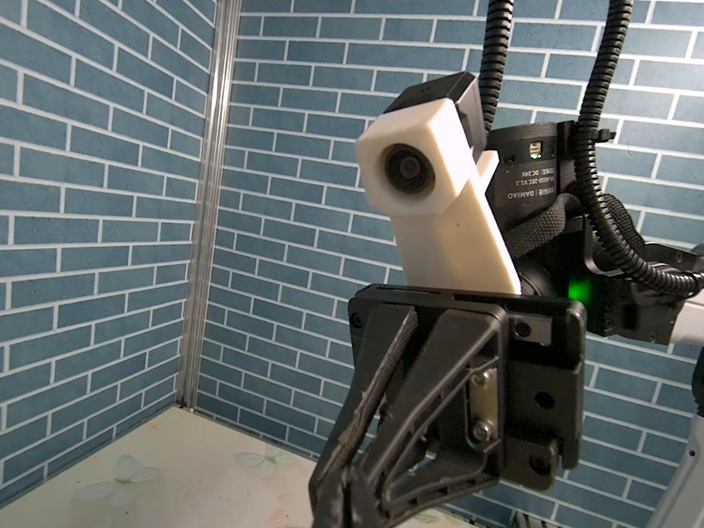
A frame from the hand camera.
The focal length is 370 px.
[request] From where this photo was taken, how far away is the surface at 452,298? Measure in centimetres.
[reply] 14.3
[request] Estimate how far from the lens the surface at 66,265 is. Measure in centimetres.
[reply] 54.4
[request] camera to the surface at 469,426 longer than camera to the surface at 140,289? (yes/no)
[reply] No.
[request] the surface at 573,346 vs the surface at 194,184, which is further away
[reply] surface at 194,184
